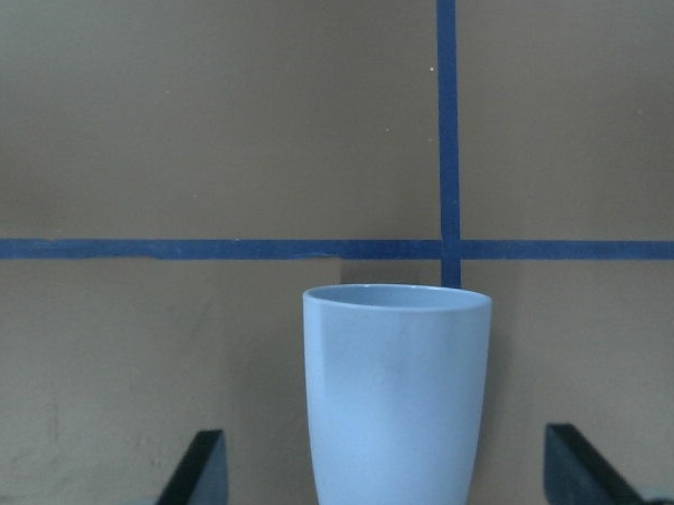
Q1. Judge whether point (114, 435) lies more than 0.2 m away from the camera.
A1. Yes

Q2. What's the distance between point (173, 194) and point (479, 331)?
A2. 0.156 m

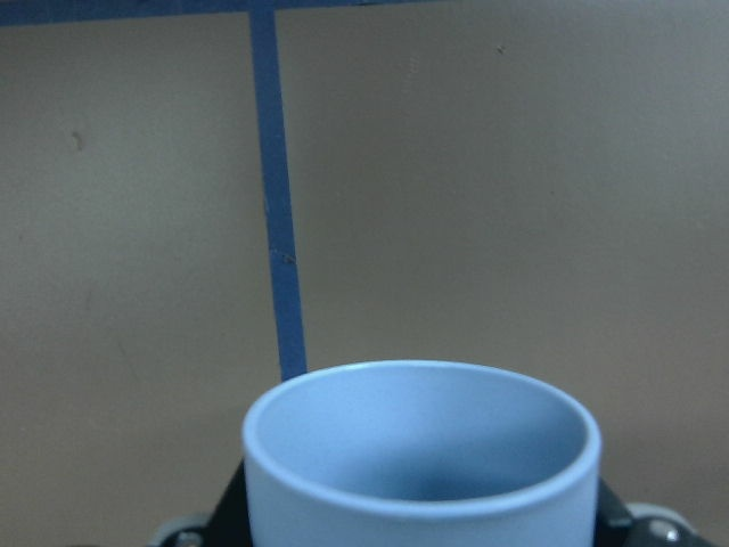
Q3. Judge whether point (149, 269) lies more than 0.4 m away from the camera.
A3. No

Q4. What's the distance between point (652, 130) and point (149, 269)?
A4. 0.201 m

